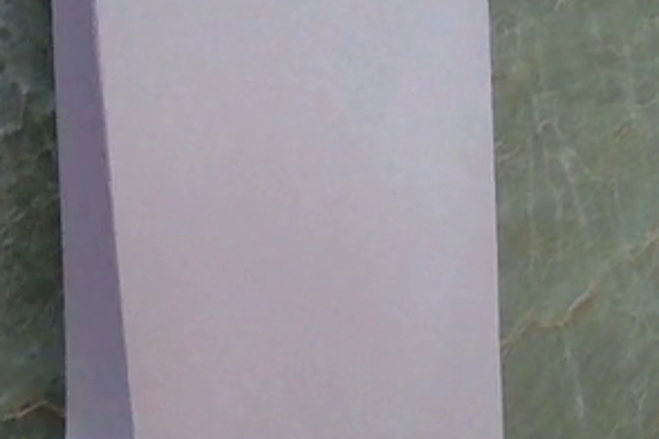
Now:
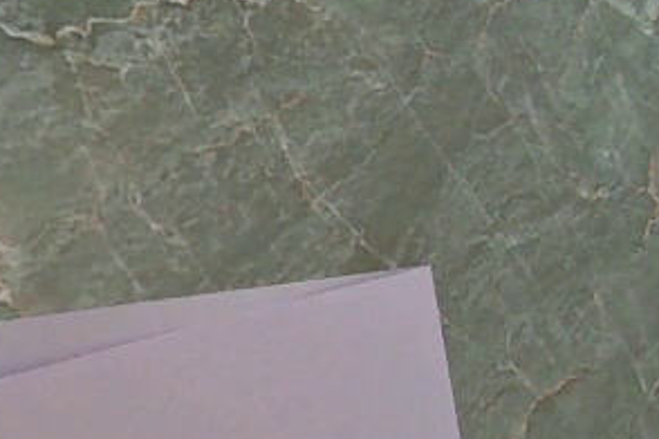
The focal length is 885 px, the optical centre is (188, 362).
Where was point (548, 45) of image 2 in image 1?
out of view
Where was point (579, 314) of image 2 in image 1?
[505, 32]
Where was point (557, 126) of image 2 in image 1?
out of view
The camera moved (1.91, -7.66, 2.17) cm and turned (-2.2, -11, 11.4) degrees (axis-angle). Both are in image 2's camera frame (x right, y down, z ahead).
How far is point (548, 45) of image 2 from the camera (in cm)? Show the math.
In image 1: out of view, so can't triangulate
Depth ≈ 12.8 cm
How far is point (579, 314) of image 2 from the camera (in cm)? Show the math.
In image 1: (505, 32)
Lens distortion: small
Corrected for the turn = (505, 32) rotated by (2.2, 11, -11.4) degrees = (634, -119)
Disparity in y = -119 - 314 = -433 px
Pixels from centre = -119 - 362 = -481 px
Depth = (focal length * move down - pixels from centre * move ahead) / disparity = (885 * (-7.66) - (-481) * 2.17) / (-433) = (-6779.1 - (-1043.77)) / (-433) = -5735.33 / (-433) = 13.2 cm
